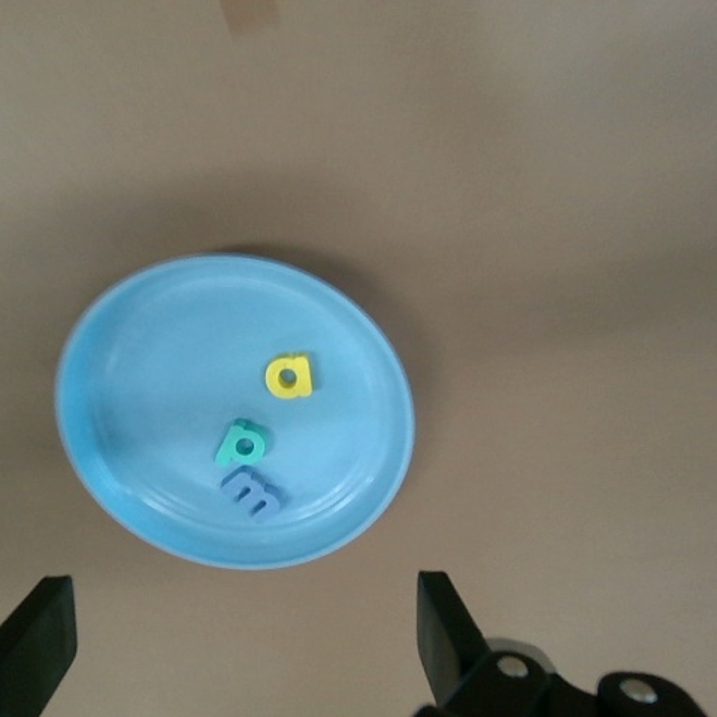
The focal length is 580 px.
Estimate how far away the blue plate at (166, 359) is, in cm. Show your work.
Real size ≈ 19.7 cm
Edge pixels: (57, 412), (413, 412)
Size in the image = 413 - 57 = 356 px
Distance = focal length · real size / size in the image = 580 · 19.7 / 356 = 32.1 cm
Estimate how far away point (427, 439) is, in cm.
34.3
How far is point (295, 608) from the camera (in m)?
0.41
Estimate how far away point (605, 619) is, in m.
0.39
